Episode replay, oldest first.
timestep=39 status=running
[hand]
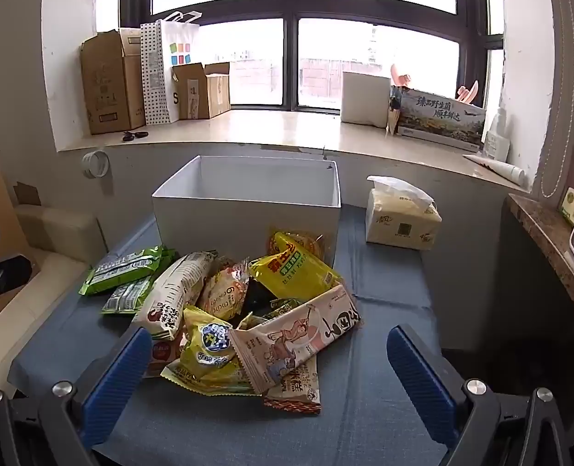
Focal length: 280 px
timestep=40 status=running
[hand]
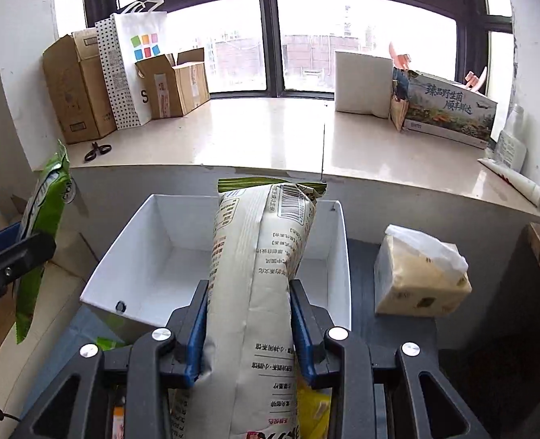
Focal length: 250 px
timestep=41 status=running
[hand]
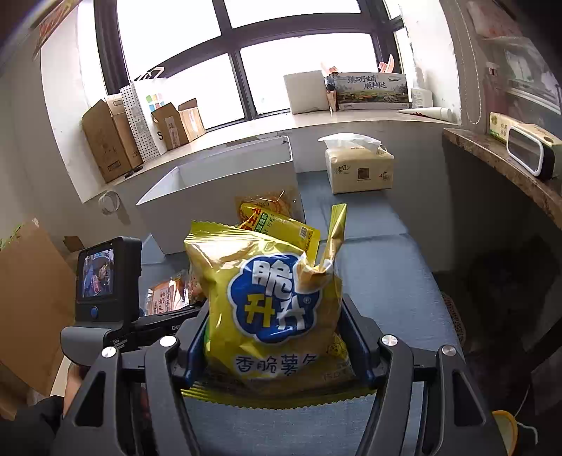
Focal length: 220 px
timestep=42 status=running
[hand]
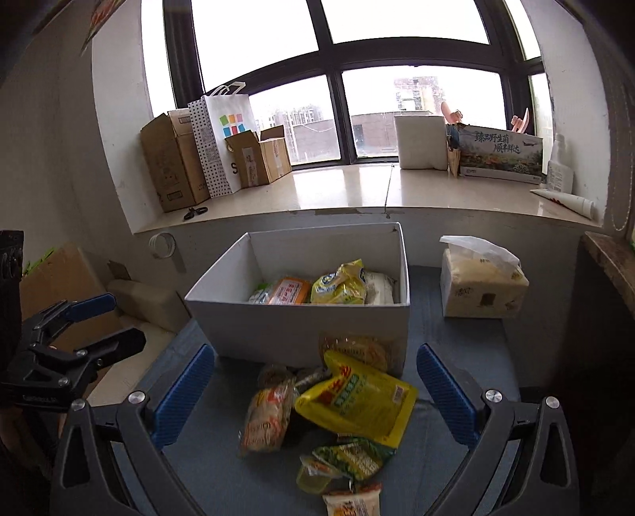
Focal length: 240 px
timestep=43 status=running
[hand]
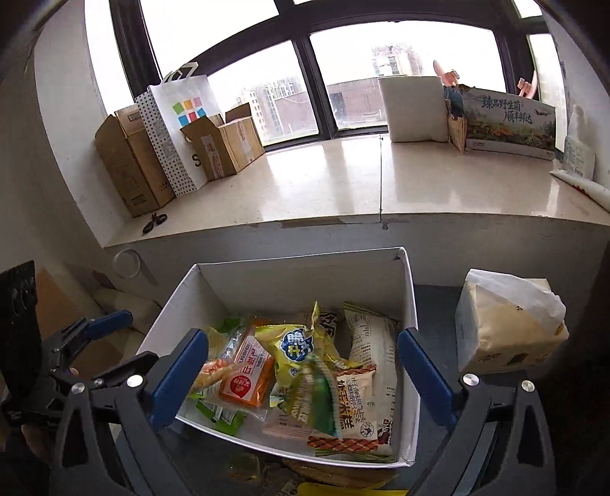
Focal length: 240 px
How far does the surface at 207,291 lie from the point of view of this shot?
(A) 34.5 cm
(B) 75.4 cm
A
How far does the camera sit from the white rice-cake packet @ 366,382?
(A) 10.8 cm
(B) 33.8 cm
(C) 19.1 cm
C
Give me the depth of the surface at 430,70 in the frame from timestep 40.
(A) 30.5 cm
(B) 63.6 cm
B
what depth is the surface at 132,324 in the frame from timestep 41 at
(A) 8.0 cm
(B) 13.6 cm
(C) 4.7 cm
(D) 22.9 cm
B
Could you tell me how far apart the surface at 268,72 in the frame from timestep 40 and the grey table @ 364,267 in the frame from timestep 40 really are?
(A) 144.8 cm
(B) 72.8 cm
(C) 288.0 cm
B
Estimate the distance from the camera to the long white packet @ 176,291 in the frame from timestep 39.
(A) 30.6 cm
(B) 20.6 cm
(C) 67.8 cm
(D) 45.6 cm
A
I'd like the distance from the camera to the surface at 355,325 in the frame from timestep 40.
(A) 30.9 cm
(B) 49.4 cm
A
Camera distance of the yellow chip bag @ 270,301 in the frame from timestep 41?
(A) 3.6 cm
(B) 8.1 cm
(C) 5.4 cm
B
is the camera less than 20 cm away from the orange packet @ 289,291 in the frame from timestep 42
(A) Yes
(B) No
B
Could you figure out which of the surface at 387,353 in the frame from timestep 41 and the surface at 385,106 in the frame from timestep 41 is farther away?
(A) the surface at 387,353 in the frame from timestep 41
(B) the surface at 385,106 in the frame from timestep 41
B
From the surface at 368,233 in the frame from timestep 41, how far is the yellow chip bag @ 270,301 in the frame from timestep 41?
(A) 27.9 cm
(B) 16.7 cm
A
